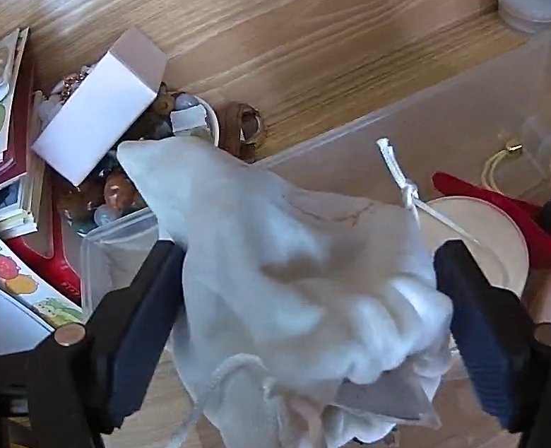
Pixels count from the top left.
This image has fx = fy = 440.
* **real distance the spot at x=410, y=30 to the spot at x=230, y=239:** 269 millimetres
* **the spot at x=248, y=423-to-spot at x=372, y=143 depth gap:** 93 millimetres
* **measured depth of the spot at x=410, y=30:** 297 millimetres
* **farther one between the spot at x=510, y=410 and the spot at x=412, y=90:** the spot at x=412, y=90
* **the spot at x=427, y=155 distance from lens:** 215 millimetres
